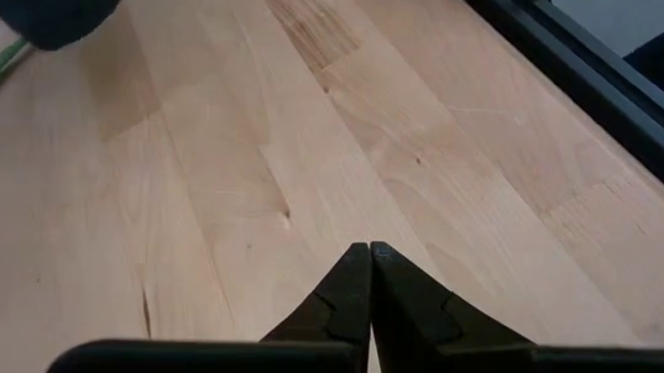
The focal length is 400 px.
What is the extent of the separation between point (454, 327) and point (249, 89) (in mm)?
212

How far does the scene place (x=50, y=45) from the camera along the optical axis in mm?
233

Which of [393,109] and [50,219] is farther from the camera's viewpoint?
[50,219]

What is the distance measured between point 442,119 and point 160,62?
0.20 m

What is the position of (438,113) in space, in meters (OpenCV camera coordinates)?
(0.054, -0.037, 0.205)

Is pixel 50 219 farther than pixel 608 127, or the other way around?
pixel 50 219

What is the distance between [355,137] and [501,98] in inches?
2.93

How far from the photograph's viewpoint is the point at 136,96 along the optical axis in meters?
0.27

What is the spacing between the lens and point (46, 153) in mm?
268

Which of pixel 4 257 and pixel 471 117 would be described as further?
pixel 4 257

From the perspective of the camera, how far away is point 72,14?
0.23m

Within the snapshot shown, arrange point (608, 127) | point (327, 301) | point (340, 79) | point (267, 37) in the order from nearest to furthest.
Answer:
1. point (327, 301)
2. point (608, 127)
3. point (340, 79)
4. point (267, 37)

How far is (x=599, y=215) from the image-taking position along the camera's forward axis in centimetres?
16.7

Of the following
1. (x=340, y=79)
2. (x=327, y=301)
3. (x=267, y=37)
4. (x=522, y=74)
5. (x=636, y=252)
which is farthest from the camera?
(x=267, y=37)

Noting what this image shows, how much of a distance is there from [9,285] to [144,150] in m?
0.11

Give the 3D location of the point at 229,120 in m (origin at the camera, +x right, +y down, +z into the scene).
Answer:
(-0.062, -0.039, 0.238)

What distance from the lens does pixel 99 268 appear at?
0.712ft

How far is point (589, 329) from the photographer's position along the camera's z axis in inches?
5.96

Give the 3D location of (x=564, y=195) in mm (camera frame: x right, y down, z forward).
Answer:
(99, 4, 174)

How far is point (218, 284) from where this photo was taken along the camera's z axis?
7.70 inches

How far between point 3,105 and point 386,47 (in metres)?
0.30

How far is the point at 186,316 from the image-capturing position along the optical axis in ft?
0.63

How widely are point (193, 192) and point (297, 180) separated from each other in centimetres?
6.2
